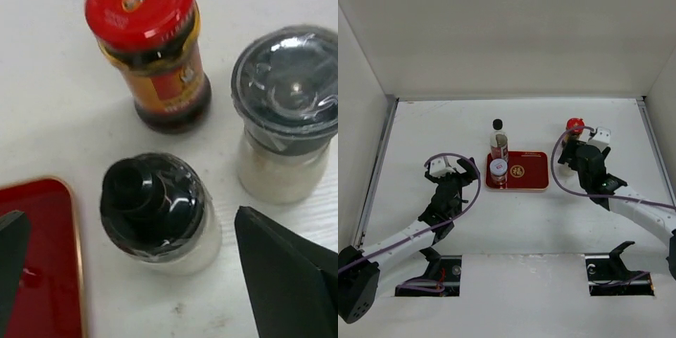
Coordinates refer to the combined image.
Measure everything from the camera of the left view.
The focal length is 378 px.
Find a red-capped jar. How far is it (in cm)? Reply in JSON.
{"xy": [147, 31], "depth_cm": 20.7}
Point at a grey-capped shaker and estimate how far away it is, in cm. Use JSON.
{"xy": [295, 99], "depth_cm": 17.5}
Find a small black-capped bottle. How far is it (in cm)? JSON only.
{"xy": [156, 214], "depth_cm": 18.6}
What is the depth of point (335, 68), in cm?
17.5
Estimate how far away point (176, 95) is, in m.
0.27
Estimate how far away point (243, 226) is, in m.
0.14
